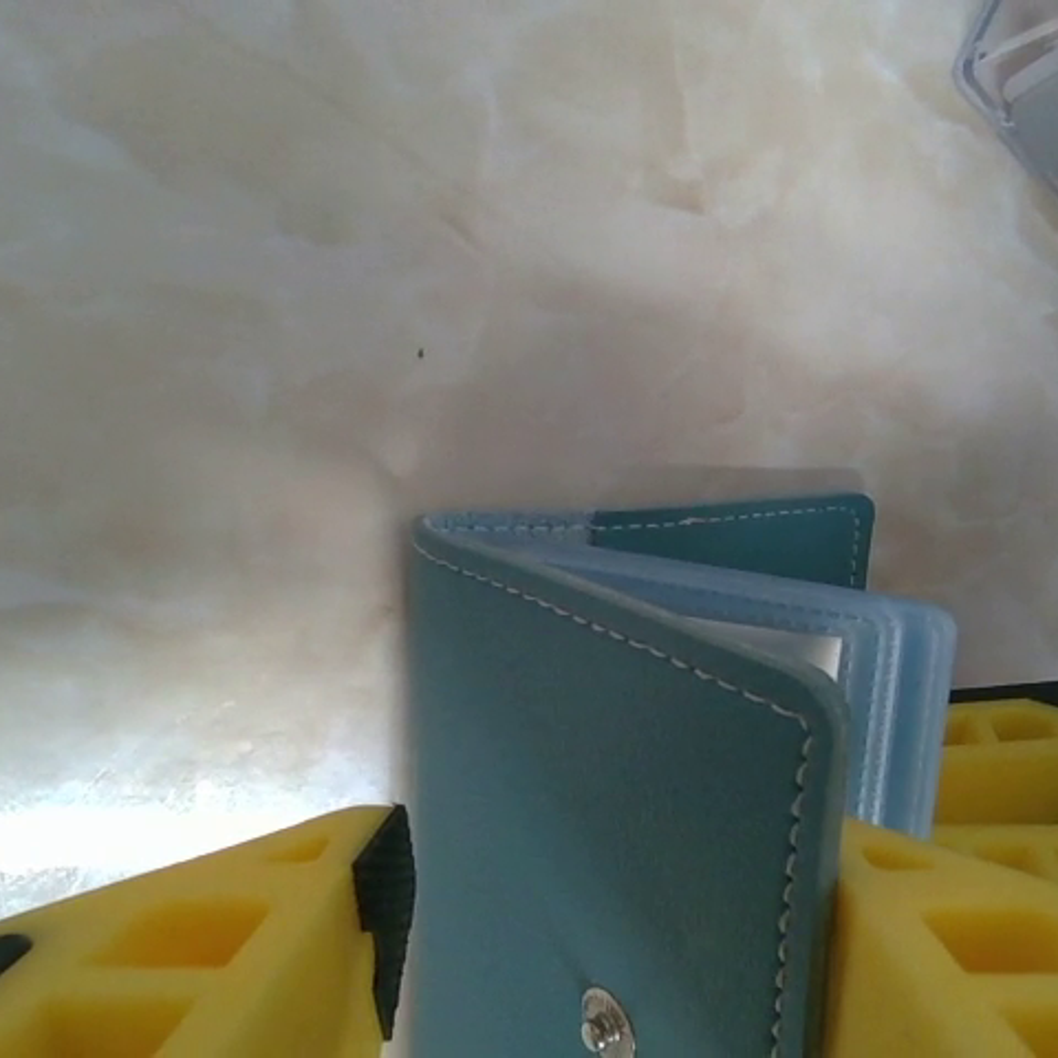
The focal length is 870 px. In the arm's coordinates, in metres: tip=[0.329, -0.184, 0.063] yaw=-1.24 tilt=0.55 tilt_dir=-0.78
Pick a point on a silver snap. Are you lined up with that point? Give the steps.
Silver snap: pixel (600, 1012)
Where the gripper would land: (596, 852)
Offset right in the image ≈ 0.000 m
Offset up in the image ≈ -0.019 m
Image right, in the arm's axes = (cos(yaw), sin(yaw)) = (cos(-1.24), sin(-1.24)) = (0.325, -0.946)
Image up, in the arm's axes = (-sin(yaw), cos(yaw)) = (0.946, 0.325)
Move = offset right × image right + offset up × image up = 0.000 × (0.325, -0.946) + (-0.019) × (0.946, 0.325) = (-0.018, -0.006) m
Goal = tip + move = (0.329, -0.184) + (-0.018, -0.006) = (0.311, -0.190) m
Length of the move = √((-0.018)² + (-0.006)²) = 0.019 m
Lined up (within 0.02 m)? 0.019 < 0.02, so yes
